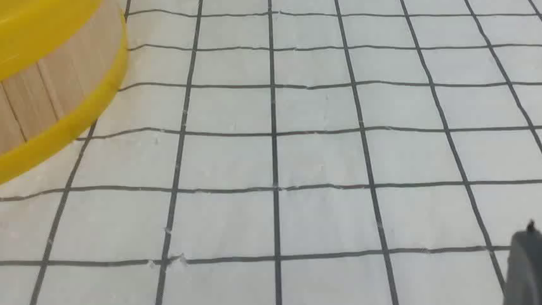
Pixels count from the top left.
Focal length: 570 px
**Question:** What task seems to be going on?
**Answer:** No clear task is visible, as the gripper isn't shown holding or touching anything.

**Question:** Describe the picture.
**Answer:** A yellow-edged object with a wood-look side sits at the upper left of a white surface with a dark grid pattern, and part of a dark object shows at the right edge.

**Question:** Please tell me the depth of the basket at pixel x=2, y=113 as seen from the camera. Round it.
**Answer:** 27 centimetres

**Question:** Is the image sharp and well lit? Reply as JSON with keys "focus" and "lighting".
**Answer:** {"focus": "slightly soft", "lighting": "bright enough to see clearly"}

